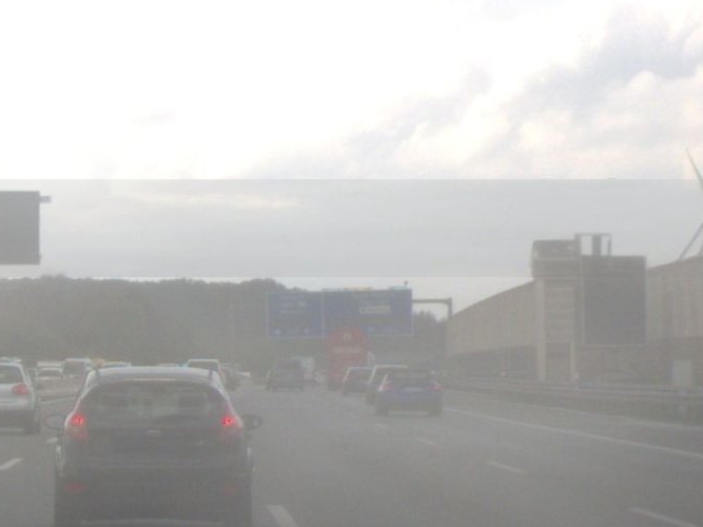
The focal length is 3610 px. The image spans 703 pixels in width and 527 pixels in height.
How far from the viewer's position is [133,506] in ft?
92.8

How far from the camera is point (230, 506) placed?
92.8ft

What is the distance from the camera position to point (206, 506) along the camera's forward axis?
92.8 ft

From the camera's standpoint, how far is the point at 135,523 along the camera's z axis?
94.7 ft
